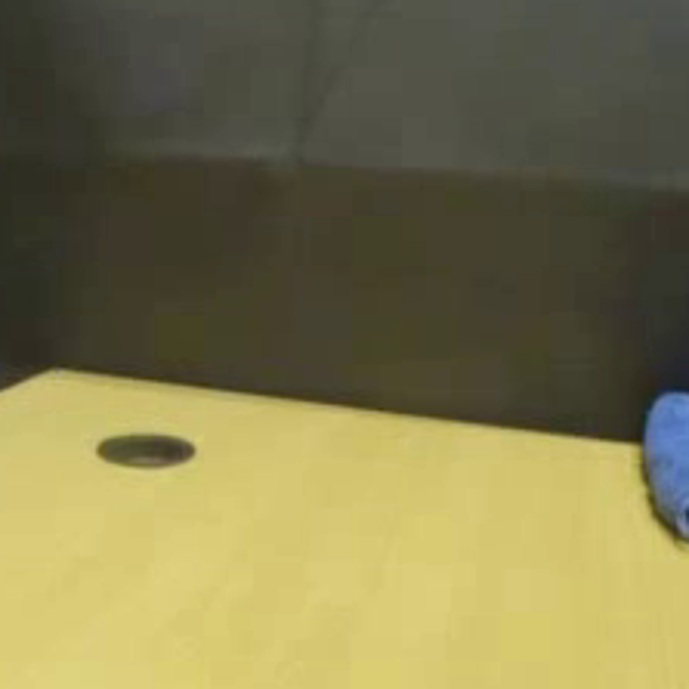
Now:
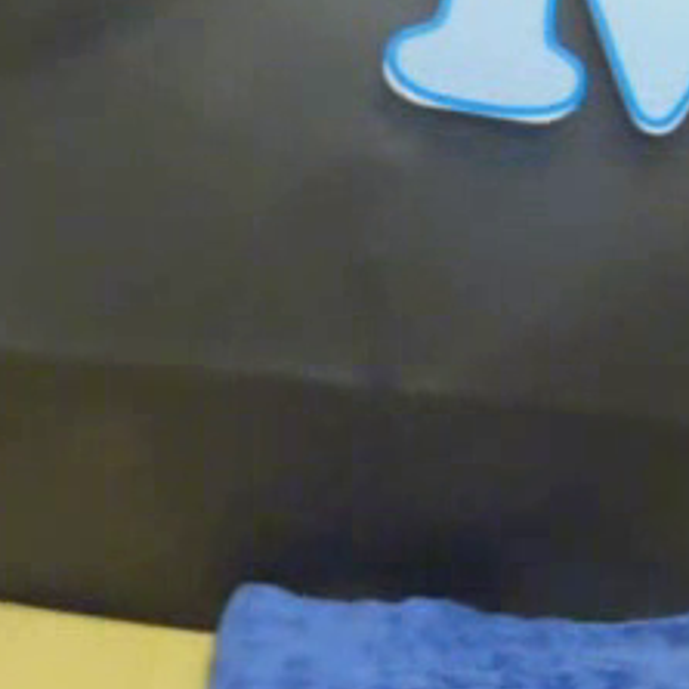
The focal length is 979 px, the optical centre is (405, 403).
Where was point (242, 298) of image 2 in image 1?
[674, 128]
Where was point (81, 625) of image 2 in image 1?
[509, 436]
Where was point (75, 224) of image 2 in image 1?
[515, 62]
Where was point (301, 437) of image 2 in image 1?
out of view
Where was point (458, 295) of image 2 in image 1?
out of view
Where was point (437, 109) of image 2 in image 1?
out of view
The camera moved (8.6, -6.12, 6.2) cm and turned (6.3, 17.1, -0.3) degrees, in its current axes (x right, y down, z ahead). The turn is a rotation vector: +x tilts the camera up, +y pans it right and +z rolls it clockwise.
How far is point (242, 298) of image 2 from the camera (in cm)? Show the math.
Match in image 1: (674, 128)
Lens distortion: too large to triangulate
Depth by eye ≈ 57.3 cm
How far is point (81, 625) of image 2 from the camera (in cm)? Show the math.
Match in image 1: (509, 436)
Lens distortion: too large to triangulate
Depth by eye ≈ 58.9 cm
